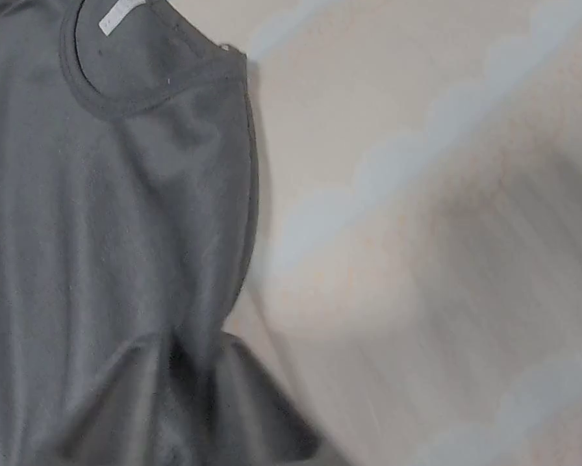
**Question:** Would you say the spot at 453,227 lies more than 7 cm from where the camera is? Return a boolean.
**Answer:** true

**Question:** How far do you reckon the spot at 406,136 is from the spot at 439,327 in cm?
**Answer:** 5.5

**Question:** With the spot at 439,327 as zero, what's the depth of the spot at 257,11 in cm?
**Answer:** 3.9

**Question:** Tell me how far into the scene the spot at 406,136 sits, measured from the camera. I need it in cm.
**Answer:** 10.5

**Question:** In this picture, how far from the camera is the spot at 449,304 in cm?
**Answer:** 9.3

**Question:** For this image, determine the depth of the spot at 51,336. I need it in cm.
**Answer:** 10.7

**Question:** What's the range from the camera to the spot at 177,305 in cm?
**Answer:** 9.7

